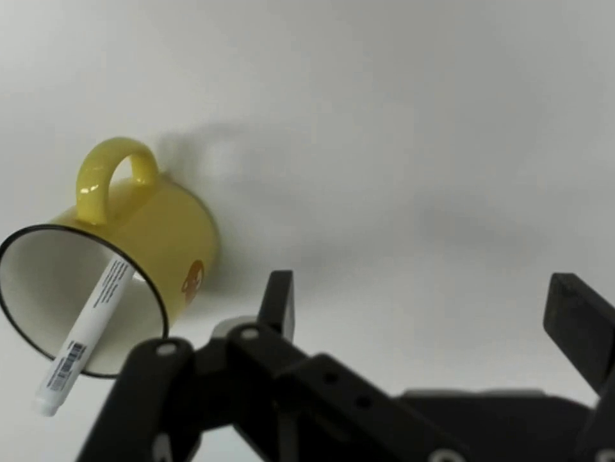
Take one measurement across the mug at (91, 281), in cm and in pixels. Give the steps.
Actual size ≈ 12.0 cm
Edge pixels: (30, 345), (182, 188)
Apparent size = √((182 − 30)² + (345 − 188)²) = 219 px
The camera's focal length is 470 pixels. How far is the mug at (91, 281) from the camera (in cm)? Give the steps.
Depth = focal length × actual size / apparent size = 470 × 12.0 / 219 = 25.8 cm
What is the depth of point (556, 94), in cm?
23.8
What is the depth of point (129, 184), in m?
0.274
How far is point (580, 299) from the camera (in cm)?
13.9
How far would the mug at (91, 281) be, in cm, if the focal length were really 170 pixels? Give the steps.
Depth = focal length × actual size / apparent size = 170 × 12.0 / 219 = 9.3 cm
